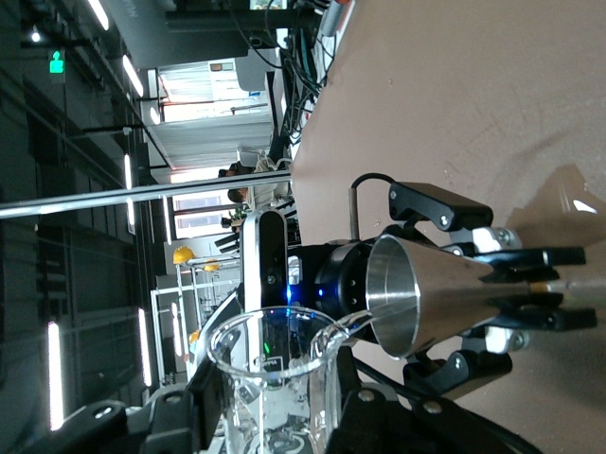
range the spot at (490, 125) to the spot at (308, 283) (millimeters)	208
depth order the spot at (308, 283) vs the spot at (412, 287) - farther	spot at (308, 283)
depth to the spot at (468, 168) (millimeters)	353
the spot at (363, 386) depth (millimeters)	124
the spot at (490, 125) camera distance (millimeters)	314
